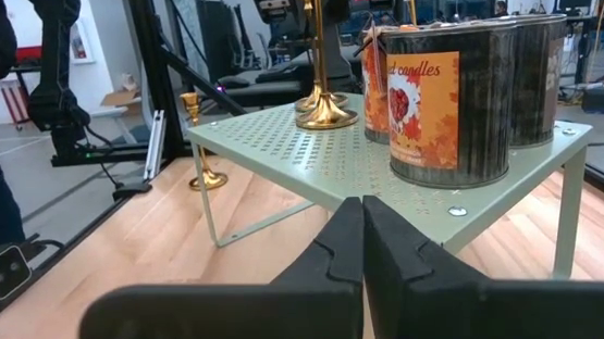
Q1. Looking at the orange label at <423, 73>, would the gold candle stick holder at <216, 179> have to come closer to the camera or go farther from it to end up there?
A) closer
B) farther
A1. A) closer

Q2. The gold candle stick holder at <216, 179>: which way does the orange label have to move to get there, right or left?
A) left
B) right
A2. A) left

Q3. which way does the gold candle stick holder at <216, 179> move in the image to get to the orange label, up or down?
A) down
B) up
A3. B) up

